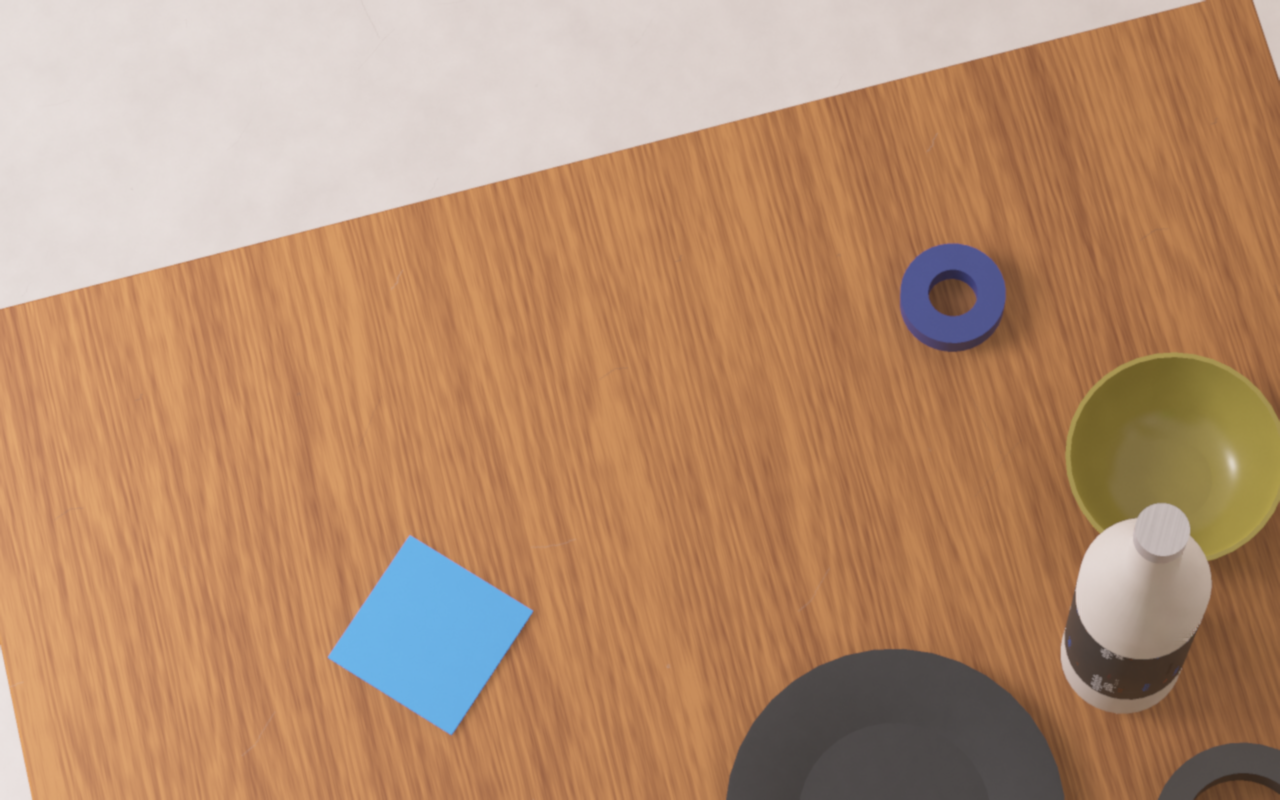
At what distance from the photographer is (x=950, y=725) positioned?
2266 millimetres

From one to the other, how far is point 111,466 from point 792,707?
470 mm

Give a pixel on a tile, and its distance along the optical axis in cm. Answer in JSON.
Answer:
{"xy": [430, 635], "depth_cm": 230.5}

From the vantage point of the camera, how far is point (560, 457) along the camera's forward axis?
2.338m

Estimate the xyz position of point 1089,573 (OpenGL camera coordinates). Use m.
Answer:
(0.259, -0.100, -2.095)

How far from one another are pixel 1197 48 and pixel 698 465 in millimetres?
435

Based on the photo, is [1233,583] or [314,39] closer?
[1233,583]

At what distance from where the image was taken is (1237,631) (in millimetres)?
2281

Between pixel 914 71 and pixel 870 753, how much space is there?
3.569 ft

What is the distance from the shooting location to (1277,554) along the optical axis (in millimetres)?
2295

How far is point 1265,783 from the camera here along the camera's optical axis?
2245mm

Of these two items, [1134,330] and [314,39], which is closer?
[1134,330]

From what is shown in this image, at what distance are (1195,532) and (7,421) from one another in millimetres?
770

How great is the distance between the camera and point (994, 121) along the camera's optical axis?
239.1 cm

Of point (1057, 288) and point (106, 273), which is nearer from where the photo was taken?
point (1057, 288)

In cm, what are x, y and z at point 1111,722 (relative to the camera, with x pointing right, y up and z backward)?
(29.5, -20.2, -226.8)

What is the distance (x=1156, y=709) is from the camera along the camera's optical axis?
2.269 metres

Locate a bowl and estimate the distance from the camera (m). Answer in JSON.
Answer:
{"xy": [1177, 449], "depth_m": 2.314}

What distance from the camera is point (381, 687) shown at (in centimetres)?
229.7
